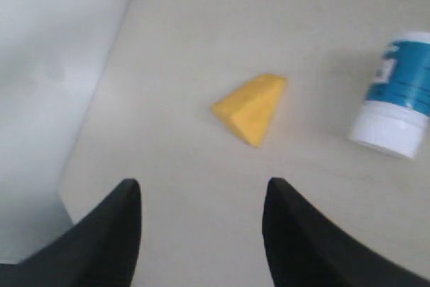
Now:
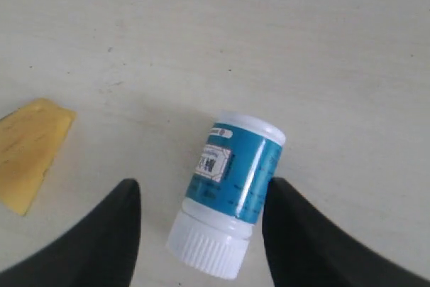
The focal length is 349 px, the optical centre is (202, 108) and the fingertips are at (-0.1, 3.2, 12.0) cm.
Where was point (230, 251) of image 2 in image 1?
[404, 133]
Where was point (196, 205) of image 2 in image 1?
[373, 103]
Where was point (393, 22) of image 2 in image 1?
out of view
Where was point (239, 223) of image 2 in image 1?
[410, 112]
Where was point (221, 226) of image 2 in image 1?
[395, 115]
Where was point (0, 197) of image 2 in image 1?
[242, 137]
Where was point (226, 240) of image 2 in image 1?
[401, 125]
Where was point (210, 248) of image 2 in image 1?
[386, 131]
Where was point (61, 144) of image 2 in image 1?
[280, 99]
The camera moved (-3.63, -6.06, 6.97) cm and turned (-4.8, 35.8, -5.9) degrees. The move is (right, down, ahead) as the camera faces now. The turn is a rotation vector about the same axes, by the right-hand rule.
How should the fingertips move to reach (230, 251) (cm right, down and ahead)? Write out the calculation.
Same point in image 1: (404, 133)
Lens distortion: small
With the camera's turn undone = (404, 133) rotated by (4.8, -35.8, 5.9) degrees = (165, 109)
Disparity in y = 109 − 251 = -142 px
Pixels from centre = 109 − 108 = 1 px
Depth = (focal length × move down − pixels from centre × move ahead) / disparity = (349 × (-6.06) − 1 × 6.97) / (-142) = (-2114.94 − 6.97) / (-142) = -2121.91 / (-142) = 14.9 cm
Right of the camera = (x − centre x) × depth / focal length = (230 − 202) × 14.9 / 349 = 1.2 cm
Down from the camera = (y − centre y) × depth / focal length = (251 − 108) × 14.9 / 349 = 6.1 cm
Offset = (right, down, depth) − fingertips = (1.2, 6.1, 14.9) − (-0.1, 3.2, 12.0) = (1.3, 2.9, 2.9) cm
Between the fingers? no
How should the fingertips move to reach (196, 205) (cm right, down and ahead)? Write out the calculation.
Same point in image 1: (373, 103)
Lens distortion: small
With the camera's turn undone = (373, 103) rotated by (4.8, -35.8, 5.9) degrees = (144, 80)
Disparity in y = 80 − 205 = -125 px
Pixels from centre = 80 − 108 = -28 px
Depth = (focal length × move down − pixels from centre × move ahead) / disparity = (349 × (-6.06) − (-28) × 6.97) / (-125) = (-2114.94 − (-195.16)) / (-125) = -1919.78 / (-125) = 15.4 cm
Right of the camera = (x − centre x) × depth / focal length = (196 − 202) × 15.4 / 349 = -0.3 cm
Down from the camera = (y − centre y) × depth / focal length = (205 − 108) × 15.4 / 349 = 4.3 cm
Offset = (right, down, depth) − fingertips = (-0.3, 4.3, 15.4) − (-0.1, 3.2, 12.0) = (-0.2, 1.1, 3.4) cm
Between the fingers? no
